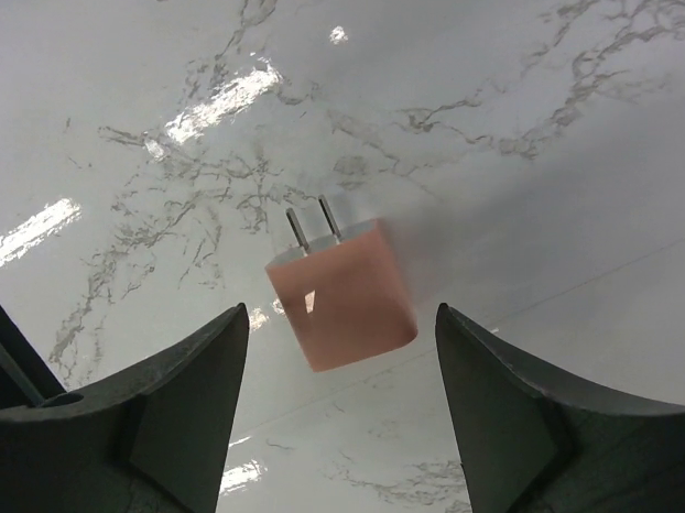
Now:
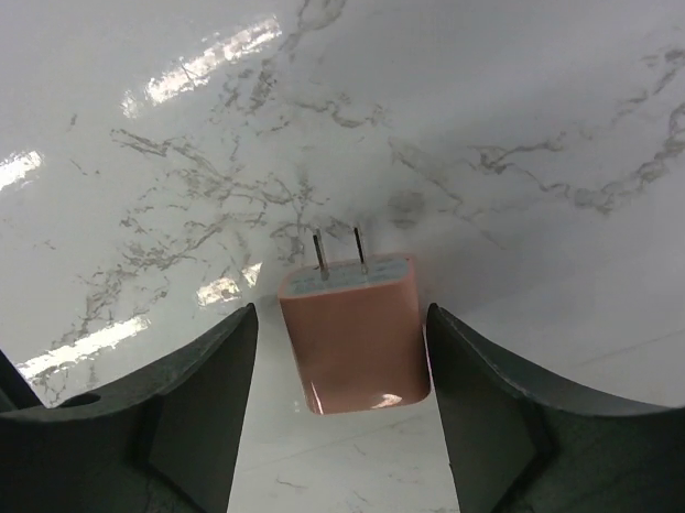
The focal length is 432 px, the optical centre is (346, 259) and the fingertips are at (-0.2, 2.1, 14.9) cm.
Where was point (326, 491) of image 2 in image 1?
[313, 451]
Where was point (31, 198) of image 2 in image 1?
[38, 193]
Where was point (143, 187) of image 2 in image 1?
[128, 175]
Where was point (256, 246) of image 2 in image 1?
[225, 218]
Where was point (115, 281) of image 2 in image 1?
[110, 261]
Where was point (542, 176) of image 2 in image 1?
[466, 130]
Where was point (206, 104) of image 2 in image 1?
[173, 97]
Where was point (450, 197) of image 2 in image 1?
[388, 157]
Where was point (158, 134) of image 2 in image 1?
[136, 128]
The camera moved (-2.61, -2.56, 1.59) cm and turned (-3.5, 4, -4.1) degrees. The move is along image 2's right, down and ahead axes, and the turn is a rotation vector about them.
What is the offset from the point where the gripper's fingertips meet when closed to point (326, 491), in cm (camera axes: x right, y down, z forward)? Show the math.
Match in image 1: (313, 451)
Lens distortion: small
Without the rotation = (313, 451) rotated by (3.5, -4, 4.1) degrees = (271, 418)
Shift in y = 418 - 491 = -73 px
Pixels from centre = 418 - 259 = 159 px
Depth = (focal length × move down - pixels from centre × move ahead) / shift = (432 × (-2.56) - 159 × 1.59) / (-73) = (-1105.92 - 252.81) / (-73) = -1358.73 / (-73) = 18.6 cm
Right of the camera = (x - centre x) × depth / focal length = (326 - 346) × 18.6 / 432 = -0.9 cm
Down from the camera = (y - centre y) × depth / focal length = (491 - 259) × 18.6 / 432 = 10.0 cm
Offset = (right, down, depth) - fingertips = (-0.9, 10.0, 18.6) - (-0.2, 2.1, 14.9) = (-0.7, 7.9, 3.7) cm
Is that point where the fingertips would close? no
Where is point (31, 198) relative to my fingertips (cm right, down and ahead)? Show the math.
Match in image 1: (38, 193)
Lens distortion: small
Without the rotation = (38, 193) rotated by (3.5, -4, 4.1) degrees = (-8, 137)
Shift in y = 137 - 198 = -61 px
Pixels from centre = 137 - 259 = -122 px
Depth = (focal length × move down - pixels from centre × move ahead) / shift = (432 × (-2.56) - (-122) × 1.59) / (-61) = (-1105.92 - (-193.98)) / (-61) = -911.94 / (-61) = 14.9 cm
Right of the camera ≈ -11.0 cm
Down from the camera ≈ -2.2 cm
Offset = (right, down, depth) - fingertips = (-11.0, -2.2, 14.9) - (-0.2, 2.1, 14.9) = (-10.8, -4.3, 0.0) cm
Is that point where the fingertips would close? no
